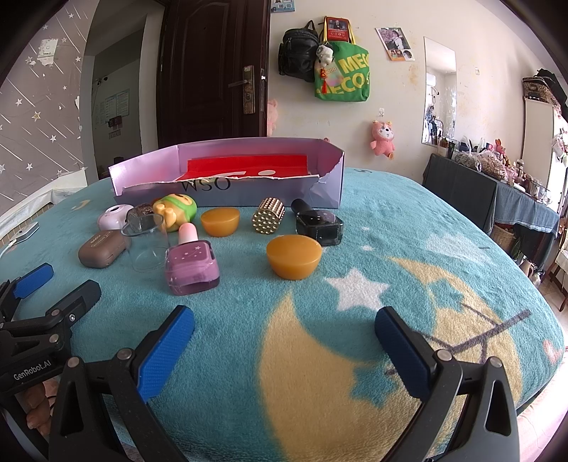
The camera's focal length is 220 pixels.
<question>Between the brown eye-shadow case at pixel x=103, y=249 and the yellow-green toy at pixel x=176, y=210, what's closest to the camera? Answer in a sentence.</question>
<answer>Between the brown eye-shadow case at pixel x=103, y=249 and the yellow-green toy at pixel x=176, y=210, the one more in the foreground is the brown eye-shadow case.</answer>
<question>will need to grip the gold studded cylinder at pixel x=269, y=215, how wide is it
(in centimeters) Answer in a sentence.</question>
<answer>The gold studded cylinder at pixel x=269, y=215 has a width of 2.4cm.</answer>
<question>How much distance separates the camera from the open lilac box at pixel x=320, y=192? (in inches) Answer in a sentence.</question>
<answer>The camera sees the open lilac box at pixel x=320, y=192 at a depth of 9.0in.</answer>
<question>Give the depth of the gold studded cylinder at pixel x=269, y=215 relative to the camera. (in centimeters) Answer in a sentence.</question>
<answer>The z-distance from the camera to the gold studded cylinder at pixel x=269, y=215 is 18.3cm.</answer>
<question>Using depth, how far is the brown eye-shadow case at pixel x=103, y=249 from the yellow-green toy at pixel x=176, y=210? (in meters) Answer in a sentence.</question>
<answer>The distance from the brown eye-shadow case at pixel x=103, y=249 to the yellow-green toy at pixel x=176, y=210 is 0.078m.</answer>
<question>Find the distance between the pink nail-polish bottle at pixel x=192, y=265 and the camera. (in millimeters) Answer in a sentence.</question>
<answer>In camera coordinates, the pink nail-polish bottle at pixel x=192, y=265 has a depth of 121mm.</answer>
